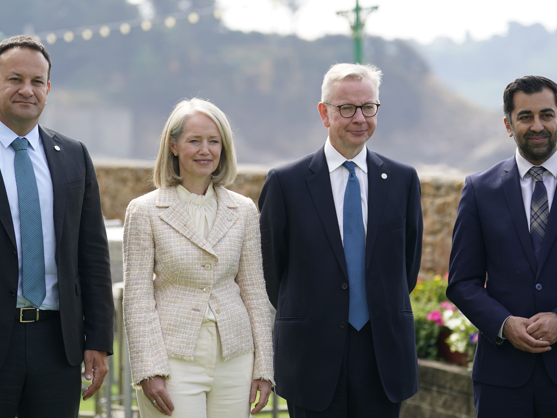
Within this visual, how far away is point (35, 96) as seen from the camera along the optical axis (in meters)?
5.53

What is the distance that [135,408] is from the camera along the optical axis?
409 inches

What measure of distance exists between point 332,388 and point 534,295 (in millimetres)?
836

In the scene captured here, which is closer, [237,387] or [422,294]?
[237,387]

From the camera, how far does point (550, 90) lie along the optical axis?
5796 millimetres

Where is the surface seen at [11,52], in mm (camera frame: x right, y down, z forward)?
(-982, -576, 5518)

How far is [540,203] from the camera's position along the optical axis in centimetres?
585

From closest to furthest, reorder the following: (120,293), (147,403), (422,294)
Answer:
(147,403) < (120,293) < (422,294)

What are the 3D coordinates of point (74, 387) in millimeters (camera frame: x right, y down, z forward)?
(-762, 663, 5597)

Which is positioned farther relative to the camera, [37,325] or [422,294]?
[422,294]

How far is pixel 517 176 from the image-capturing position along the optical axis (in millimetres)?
5943

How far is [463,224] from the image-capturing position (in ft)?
19.6

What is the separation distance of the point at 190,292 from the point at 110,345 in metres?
0.60

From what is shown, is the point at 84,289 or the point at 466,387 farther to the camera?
the point at 466,387

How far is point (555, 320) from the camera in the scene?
5.49 metres

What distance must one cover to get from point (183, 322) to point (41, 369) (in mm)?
562

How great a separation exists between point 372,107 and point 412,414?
4.96m

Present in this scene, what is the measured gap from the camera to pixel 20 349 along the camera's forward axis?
5345 mm

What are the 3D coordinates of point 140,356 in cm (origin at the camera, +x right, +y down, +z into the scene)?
(-48, 51, 517)

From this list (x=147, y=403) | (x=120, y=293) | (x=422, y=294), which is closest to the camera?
(x=147, y=403)

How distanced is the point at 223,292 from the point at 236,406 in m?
0.43

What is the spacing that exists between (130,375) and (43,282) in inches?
82.8

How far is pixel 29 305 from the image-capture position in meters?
5.45
